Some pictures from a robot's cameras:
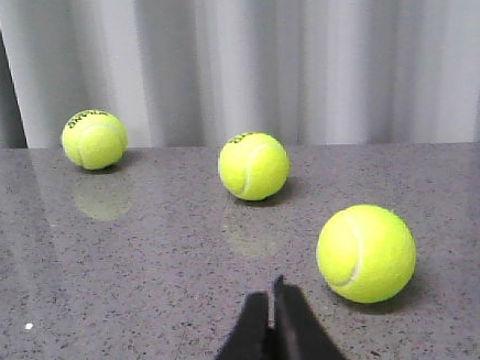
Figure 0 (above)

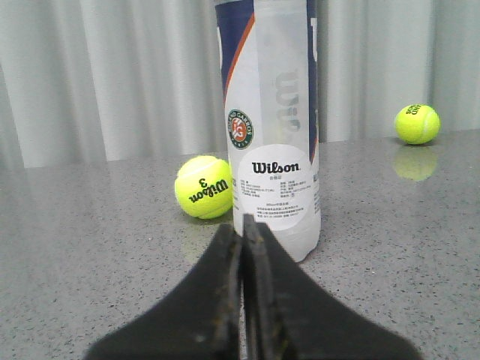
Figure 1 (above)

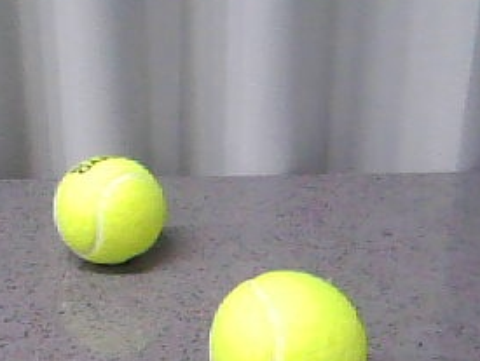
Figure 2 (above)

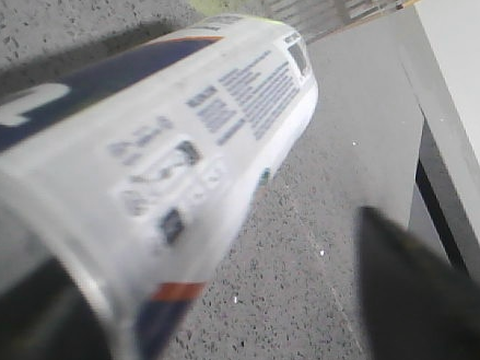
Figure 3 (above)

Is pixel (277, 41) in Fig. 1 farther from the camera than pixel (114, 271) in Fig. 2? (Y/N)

N.

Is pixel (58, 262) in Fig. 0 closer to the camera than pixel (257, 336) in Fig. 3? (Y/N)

N.

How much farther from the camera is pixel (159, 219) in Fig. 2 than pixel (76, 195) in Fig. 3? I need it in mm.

423 mm.

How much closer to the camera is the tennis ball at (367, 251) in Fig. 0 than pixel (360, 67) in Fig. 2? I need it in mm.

343 mm.

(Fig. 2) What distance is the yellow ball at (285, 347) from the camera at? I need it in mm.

About 353 mm.

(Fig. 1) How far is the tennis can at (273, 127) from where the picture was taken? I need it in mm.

About 263 mm.

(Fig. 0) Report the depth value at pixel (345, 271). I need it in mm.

About 355 mm.

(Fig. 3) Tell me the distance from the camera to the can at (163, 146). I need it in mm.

About 133 mm.

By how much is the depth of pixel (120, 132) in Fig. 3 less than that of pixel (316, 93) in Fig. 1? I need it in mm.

148 mm.

